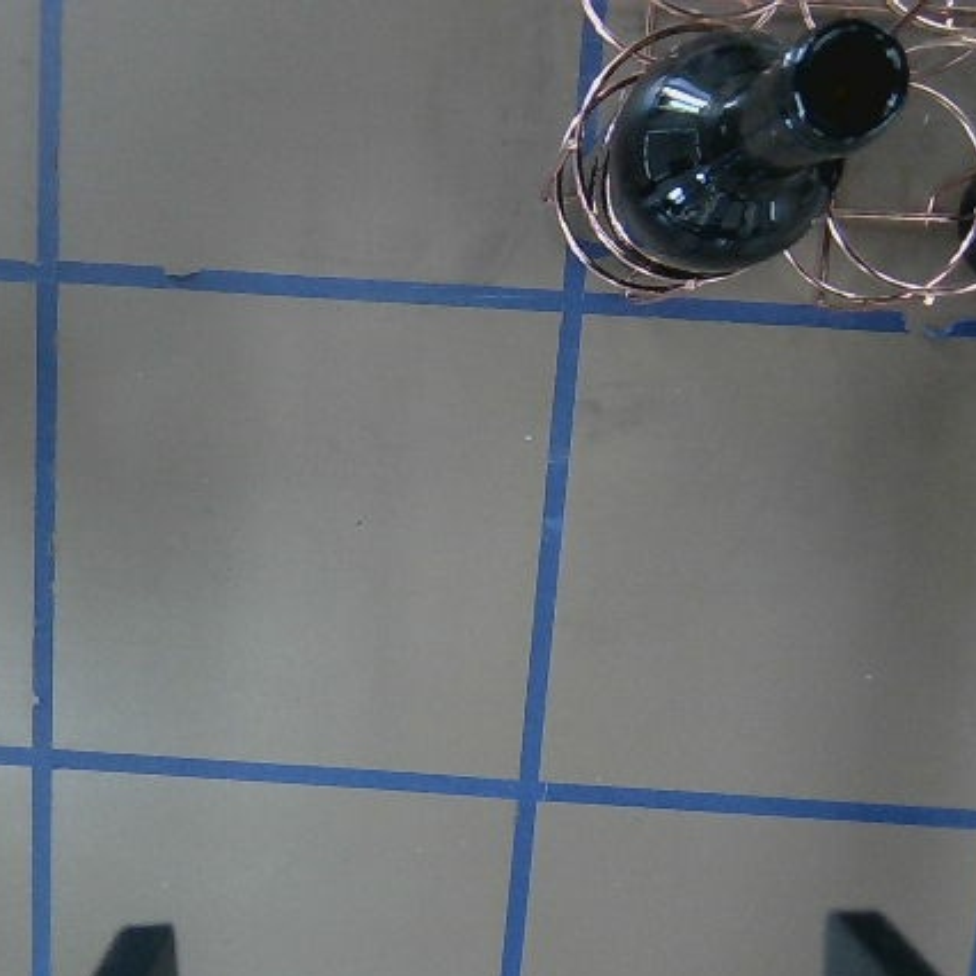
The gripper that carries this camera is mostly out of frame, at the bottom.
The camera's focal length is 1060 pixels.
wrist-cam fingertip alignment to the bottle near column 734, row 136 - Right: 7 centimeters, up: 16 centimeters.
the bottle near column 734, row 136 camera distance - 28 centimeters.
